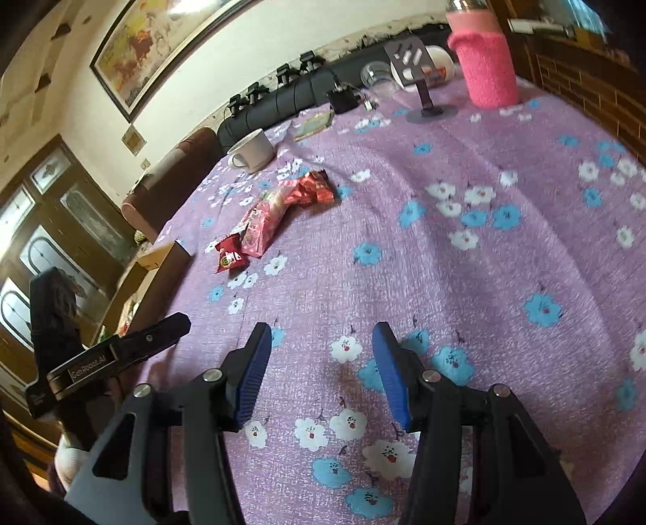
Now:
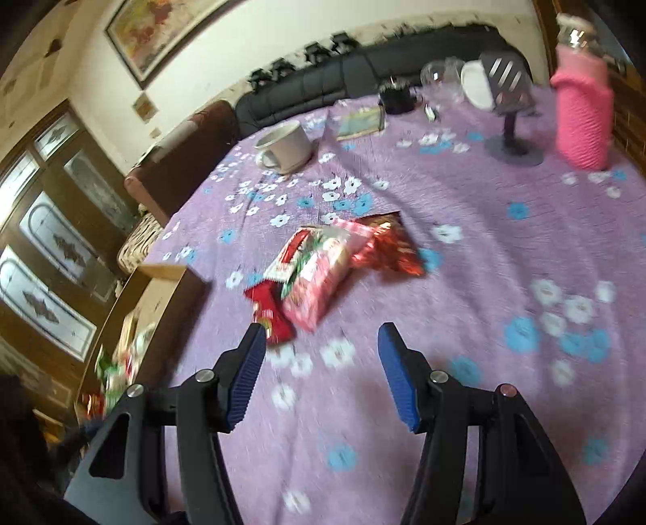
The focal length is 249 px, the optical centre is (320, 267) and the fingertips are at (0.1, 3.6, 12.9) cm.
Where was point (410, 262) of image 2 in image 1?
[324, 193]
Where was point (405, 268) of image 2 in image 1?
[322, 198]
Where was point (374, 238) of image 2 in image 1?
[299, 184]
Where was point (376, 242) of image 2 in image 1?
[300, 185]
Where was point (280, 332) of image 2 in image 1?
[238, 265]
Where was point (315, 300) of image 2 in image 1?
[260, 234]
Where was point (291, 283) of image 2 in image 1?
[246, 229]
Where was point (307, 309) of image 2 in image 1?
[256, 242]
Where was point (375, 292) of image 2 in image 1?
[305, 223]
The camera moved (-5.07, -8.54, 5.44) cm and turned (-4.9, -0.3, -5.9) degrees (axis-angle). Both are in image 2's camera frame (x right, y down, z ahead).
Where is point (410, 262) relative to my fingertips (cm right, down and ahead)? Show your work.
In image 1: (324, 193)
Lens distortion: small
Without the rotation = (324, 193) rotated by (4.9, 0.3, 5.9) degrees = (334, 170)
Disparity in y = 170 - 262 = -92 px
Pixels from centre = 170 - 267 = -97 px
Depth = (focal length * move down - pixels from centre * move ahead) / disparity = (249 * (-8.54) - (-97) * 5.44) / (-92) = (-2126.46 - (-527.68)) / (-92) = -1598.78 / (-92) = 17.4 cm
Right of the camera ≈ 6.6 cm
Down from the camera ≈ -0.3 cm
Offset = (right, down, depth) - fingertips = (6.6, -0.3, 17.4) - (0.1, 3.6, 12.9) = (6.5, -3.9, 4.5) cm
Between the fingers? no
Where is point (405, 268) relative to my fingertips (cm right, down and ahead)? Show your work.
In image 1: (322, 198)
Lens distortion: small
Without the rotation = (322, 198) rotated by (4.9, 0.3, 5.9) degrees = (332, 175)
Disparity in y = 175 - 268 = -93 px
Pixels from centre = 175 - 267 = -92 px
Depth = (focal length * move down - pixels from centre * move ahead) / disparity = (249 * (-8.54) - (-92) * 5.44) / (-93) = (-2126.46 - (-500.48)) / (-93) = -1625.98 / (-93) = 17.5 cm
Right of the camera ≈ 6.2 cm
Down from the camera ≈ 0.1 cm
Offset = (right, down, depth) - fingertips = (6.2, 0.1, 17.5) - (0.1, 3.6, 12.9) = (6.1, -3.5, 4.6) cm
Between the fingers? no
